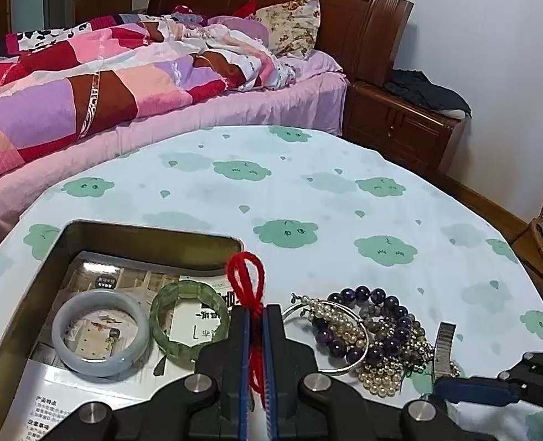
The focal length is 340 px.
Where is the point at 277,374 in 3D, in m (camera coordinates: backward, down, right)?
(-0.085, 0.041, 0.002)

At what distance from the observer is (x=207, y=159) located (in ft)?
1.424

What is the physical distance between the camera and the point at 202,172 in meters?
0.412

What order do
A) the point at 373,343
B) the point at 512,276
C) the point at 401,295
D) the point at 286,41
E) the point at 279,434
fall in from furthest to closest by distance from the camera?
the point at 286,41, the point at 512,276, the point at 401,295, the point at 373,343, the point at 279,434

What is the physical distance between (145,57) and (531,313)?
1.213 m

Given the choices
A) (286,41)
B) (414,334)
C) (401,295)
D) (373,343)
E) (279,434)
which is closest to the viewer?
(279,434)

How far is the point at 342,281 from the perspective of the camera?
0.306 m

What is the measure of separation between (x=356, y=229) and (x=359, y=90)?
4.286 ft

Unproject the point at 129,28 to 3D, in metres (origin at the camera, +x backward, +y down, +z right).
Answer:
(-1.150, -0.795, -0.571)

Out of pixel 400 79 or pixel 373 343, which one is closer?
pixel 373 343

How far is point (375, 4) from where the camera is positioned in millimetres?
1370

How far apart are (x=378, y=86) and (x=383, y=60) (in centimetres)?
13.6

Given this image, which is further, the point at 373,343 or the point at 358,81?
the point at 358,81

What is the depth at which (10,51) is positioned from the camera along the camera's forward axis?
1.225 m

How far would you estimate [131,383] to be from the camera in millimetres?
193

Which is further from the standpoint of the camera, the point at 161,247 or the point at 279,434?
the point at 161,247

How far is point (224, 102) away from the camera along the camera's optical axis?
3.515 ft

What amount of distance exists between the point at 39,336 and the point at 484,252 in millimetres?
461

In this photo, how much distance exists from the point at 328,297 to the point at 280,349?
0.622 feet

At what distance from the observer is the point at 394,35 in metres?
1.395

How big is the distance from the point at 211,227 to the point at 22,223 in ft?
0.674

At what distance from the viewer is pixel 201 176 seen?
0.403m

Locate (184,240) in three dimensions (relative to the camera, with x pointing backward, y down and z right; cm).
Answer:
(-26.6, 1.6, -7.0)
